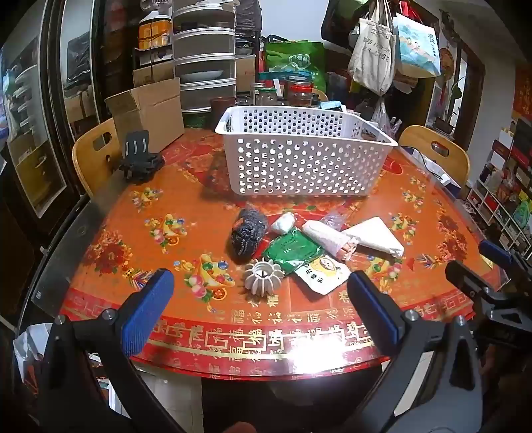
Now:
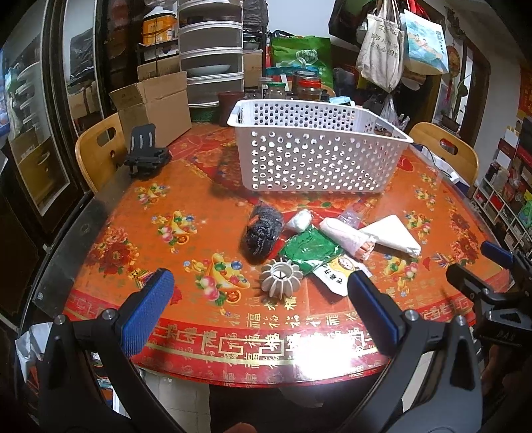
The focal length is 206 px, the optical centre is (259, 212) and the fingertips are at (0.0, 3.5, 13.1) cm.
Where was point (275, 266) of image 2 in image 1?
[257, 265]
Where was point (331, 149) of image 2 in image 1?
[314, 154]
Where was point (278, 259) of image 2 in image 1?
[260, 259]
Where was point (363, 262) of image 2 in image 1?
[345, 262]
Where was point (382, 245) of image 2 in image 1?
[364, 246]
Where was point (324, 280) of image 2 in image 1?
[305, 279]
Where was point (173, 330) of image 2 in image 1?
[163, 325]
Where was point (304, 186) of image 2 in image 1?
[289, 190]
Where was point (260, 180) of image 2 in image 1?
[247, 184]
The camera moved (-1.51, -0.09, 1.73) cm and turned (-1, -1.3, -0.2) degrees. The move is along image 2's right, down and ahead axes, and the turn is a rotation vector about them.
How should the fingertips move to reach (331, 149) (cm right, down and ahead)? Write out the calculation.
In image 1: (314, 154)
Lens distortion: too large to triangulate
Depth ≈ 30.9 cm
Right of the camera ≈ 11.7 cm
Down from the camera ≈ -10.2 cm
From the fingertips = (right, down, depth) - fingertips = (11.7, -10.2, 30.9) - (0.0, 3.5, 13.1) = (11.7, -13.7, 17.8) cm
Would closing now pinch that exact spot? no
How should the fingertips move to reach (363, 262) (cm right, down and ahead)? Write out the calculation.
In image 1: (345, 262)
Lens distortion: too large to triangulate
Depth ≈ 26.3 cm
Right of the camera ≈ 15.0 cm
Down from the camera ≈ 7.2 cm
From the fingertips = (right, down, depth) - fingertips = (15.0, 7.2, 26.3) - (0.0, 3.5, 13.1) = (15.0, 3.7, 13.2) cm
Would closing now pinch that exact spot? no
